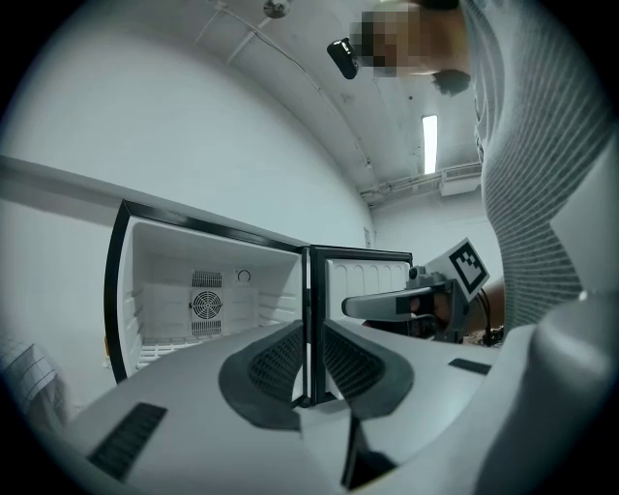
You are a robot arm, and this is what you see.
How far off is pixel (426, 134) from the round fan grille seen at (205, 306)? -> 274.1 cm
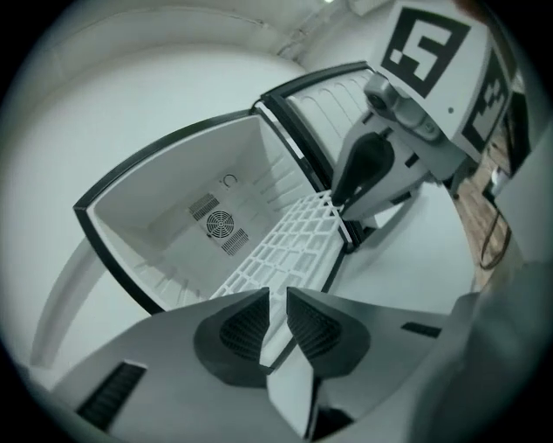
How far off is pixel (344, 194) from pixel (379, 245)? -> 32.3 cm
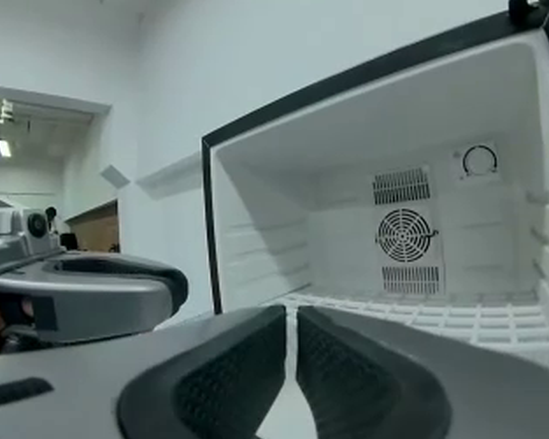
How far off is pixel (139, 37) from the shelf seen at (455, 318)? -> 305.0 cm
